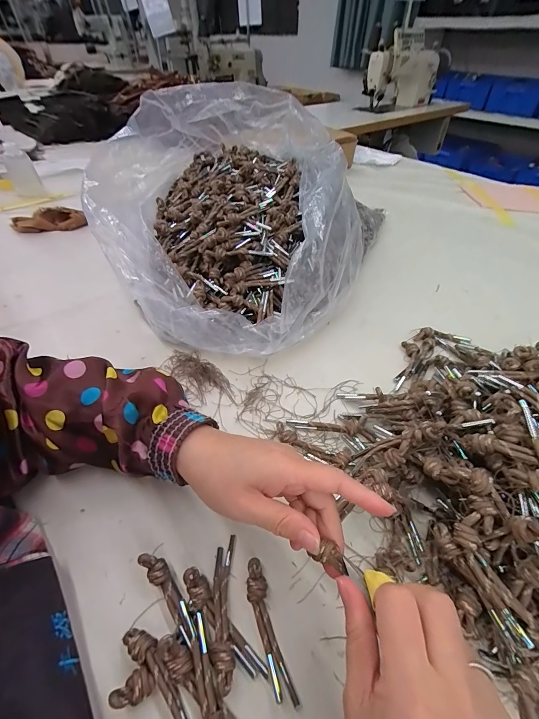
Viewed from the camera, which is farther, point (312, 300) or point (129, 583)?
point (312, 300)

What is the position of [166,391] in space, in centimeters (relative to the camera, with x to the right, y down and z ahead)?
(-8.5, 2.6, 26.4)

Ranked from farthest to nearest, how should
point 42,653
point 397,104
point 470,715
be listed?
point 397,104 > point 42,653 > point 470,715

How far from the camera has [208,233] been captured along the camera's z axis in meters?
0.454

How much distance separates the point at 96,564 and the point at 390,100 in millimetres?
2315

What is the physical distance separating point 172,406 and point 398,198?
0.819 metres

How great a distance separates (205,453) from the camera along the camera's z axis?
22.4 centimetres

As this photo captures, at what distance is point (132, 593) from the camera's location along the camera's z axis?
253 millimetres

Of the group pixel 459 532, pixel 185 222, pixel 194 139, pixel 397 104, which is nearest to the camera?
pixel 459 532

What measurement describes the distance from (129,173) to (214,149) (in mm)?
213

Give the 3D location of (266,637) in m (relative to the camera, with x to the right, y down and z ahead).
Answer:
(-0.002, 0.201, 0.231)

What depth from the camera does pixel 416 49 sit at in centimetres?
157.5

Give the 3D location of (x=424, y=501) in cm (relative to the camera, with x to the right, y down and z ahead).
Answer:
(14.0, 12.9, 28.9)

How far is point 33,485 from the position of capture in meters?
0.302

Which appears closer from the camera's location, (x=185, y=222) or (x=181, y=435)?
(x=181, y=435)

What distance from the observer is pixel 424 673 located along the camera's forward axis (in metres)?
0.140

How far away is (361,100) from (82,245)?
220.9 centimetres

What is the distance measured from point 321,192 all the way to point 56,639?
50.1 centimetres

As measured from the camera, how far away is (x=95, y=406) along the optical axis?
270 millimetres

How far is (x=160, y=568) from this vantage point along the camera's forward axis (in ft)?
0.808

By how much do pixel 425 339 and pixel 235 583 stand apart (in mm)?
369

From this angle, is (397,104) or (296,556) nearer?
(296,556)

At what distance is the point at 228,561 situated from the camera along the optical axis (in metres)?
0.266
